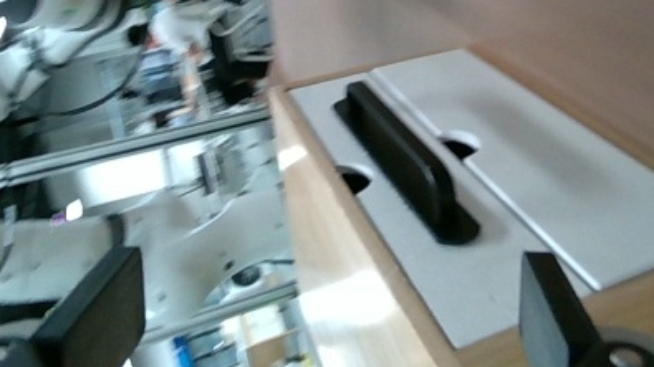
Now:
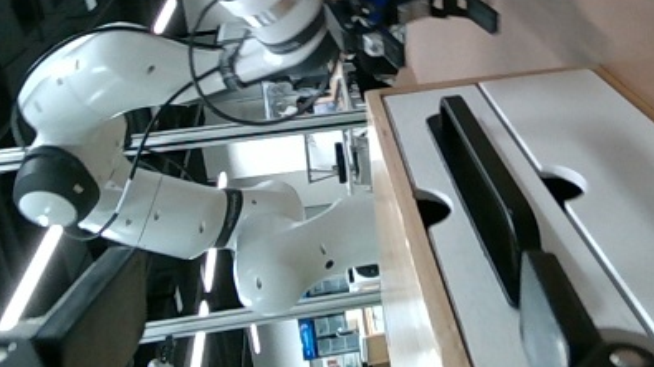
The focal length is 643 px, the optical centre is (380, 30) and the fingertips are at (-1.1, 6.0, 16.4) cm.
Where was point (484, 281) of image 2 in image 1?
[413, 228]
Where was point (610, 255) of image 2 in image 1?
[508, 194]
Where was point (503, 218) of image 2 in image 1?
[423, 176]
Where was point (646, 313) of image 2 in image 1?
[544, 232]
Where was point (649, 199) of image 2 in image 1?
[530, 147]
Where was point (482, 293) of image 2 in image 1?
[413, 237]
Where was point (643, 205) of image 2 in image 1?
[526, 153]
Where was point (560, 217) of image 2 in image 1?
[463, 171]
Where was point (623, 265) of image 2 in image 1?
[519, 200]
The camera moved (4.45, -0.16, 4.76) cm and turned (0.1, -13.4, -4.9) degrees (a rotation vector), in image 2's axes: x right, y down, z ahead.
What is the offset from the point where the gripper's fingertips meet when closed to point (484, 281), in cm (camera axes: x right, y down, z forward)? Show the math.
In image 1: (413, 228)
Lens distortion: small
With the camera's turn undone = (413, 228) rotated by (-0.1, 13.4, 4.9) degrees = (550, 245)
Parallax in x = 550 - 484 = 66 px
Pixels from centre = 550 - 380 = 170 px
Depth = (focal length · move right - pixels from centre · move ahead) / parallax = (643 · 4.45 - 170 · 4.76) / 66 = (2861.35 - 809.2) / 66 = 2052.15 / 66 = 31.1 cm
Right of the camera = (x - centre x) · depth / focal length = (484 - 380) · 31.1 / 643 = 5.0 cm
Down from the camera = (y - centre y) · depth / focal length = (281 - 30) · 31.1 / 643 = 12.1 cm
From the fingertips = (right, down, depth) - fingertips = (5.0, 12.1, 31.1) - (-1.1, 6.0, 16.4) = (6.1, 6.1, 14.7) cm
If I closed now, would that point be between the fingertips? no
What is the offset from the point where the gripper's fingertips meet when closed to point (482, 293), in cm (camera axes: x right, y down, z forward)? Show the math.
In image 1: (413, 237)
Lens distortion: small
With the camera's turn undone = (413, 237) rotated by (-0.1, 13.4, 4.9) degrees = (549, 255)
Parallax in x = 549 - 482 = 67 px
Pixels from centre = 549 - 380 = 169 px
Depth = (focal length · move right - pixels from centre · move ahead) / parallax = (643 · 4.45 - 169 · 4.76) / 67 = (2861.35 - 804.44) / 67 = 2056.91 / 67 = 30.7 cm
Right of the camera = (x - centre x) · depth / focal length = (482 - 380) · 30.7 / 643 = 4.9 cm
Down from the camera = (y - centre y) · depth / focal length = (293 - 30) · 30.7 / 643 = 12.6 cm
From the fingertips = (right, down, depth) - fingertips = (4.9, 12.6, 30.7) - (-1.1, 6.0, 16.4) = (6.0, 6.6, 14.3) cm
If I closed now, would that point be between the fingertips? no
